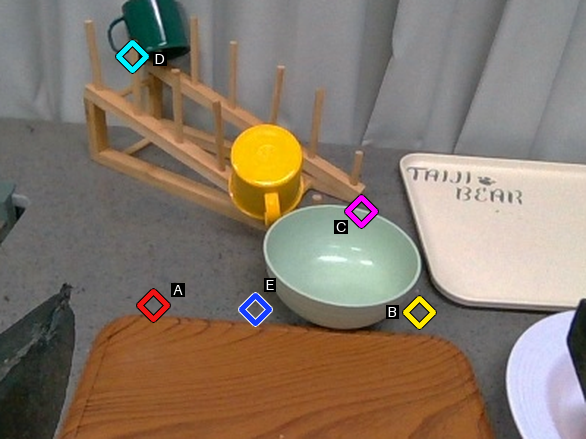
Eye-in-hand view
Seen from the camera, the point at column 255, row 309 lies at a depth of 52.7 cm.
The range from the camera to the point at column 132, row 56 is 60.3 cm.
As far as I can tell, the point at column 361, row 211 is 56.8 cm from the camera.
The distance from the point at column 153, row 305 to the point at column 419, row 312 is 24.3 cm.
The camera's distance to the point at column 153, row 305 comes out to 52.1 cm.
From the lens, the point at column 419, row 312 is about 54.6 cm away.
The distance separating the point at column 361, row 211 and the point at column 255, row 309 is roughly 13.9 cm.
